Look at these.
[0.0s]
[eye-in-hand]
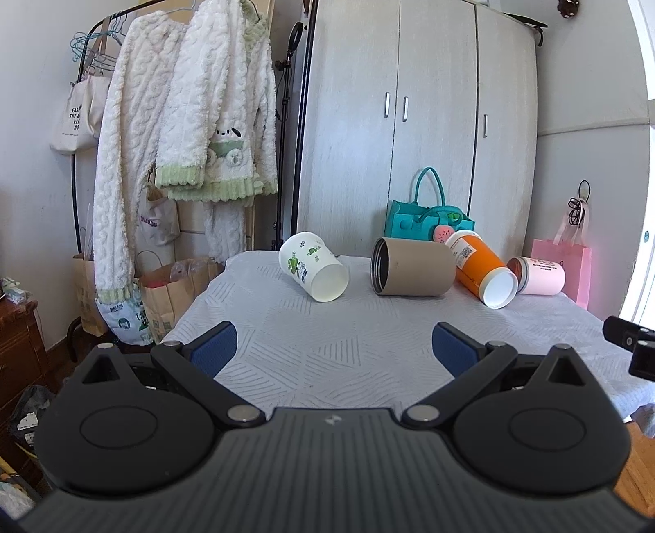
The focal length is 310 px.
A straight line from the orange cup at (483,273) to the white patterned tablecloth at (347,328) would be 211 millimeters long.
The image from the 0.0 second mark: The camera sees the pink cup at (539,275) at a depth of 413 millimeters.
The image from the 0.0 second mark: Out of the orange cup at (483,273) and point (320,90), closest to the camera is the orange cup at (483,273).
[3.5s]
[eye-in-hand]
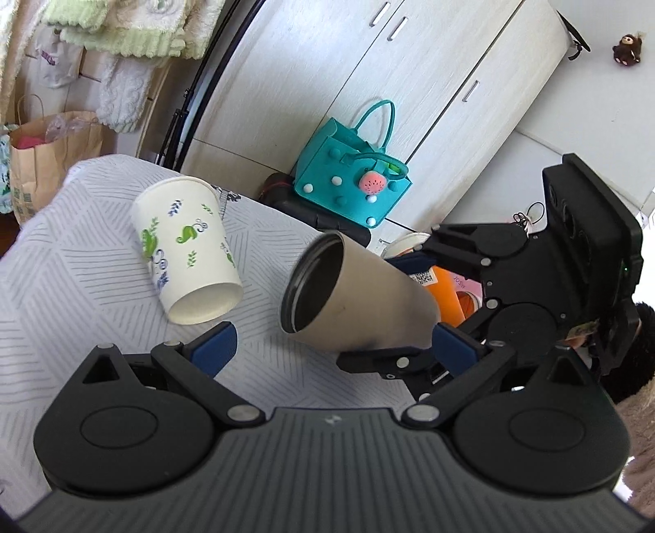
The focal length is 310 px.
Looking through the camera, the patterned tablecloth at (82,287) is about 145 millimeters away.
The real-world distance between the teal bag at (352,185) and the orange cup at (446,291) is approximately 557 millimeters.
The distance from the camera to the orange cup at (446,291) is 301 millimeters.
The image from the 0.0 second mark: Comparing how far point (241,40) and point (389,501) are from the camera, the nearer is point (389,501).
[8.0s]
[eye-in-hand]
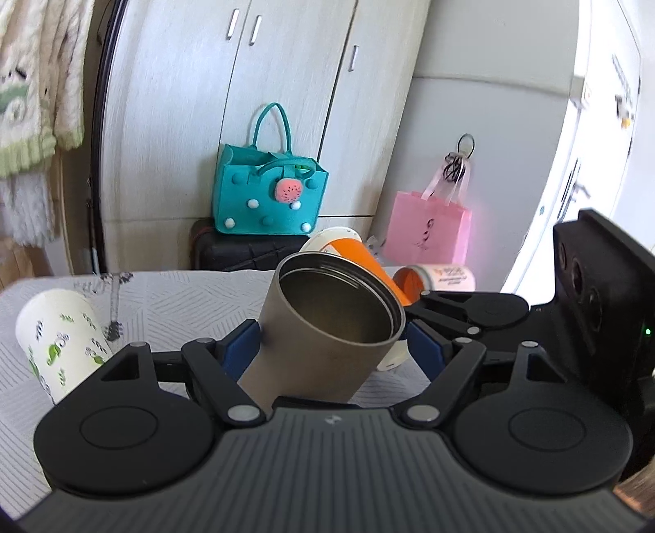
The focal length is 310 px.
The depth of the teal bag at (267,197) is 753 millimeters.
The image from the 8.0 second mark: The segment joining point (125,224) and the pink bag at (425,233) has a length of 942 millimeters.
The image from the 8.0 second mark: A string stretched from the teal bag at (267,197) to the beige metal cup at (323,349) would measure 670 millimeters.
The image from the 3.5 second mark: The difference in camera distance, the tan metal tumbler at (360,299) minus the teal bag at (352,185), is -640 millimeters.
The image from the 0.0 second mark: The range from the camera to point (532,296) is 432 millimeters.
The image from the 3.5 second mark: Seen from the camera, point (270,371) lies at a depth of 192 millimeters.
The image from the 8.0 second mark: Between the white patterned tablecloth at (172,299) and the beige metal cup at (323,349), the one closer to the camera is the beige metal cup.
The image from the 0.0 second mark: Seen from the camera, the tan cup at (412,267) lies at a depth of 366 millimeters.
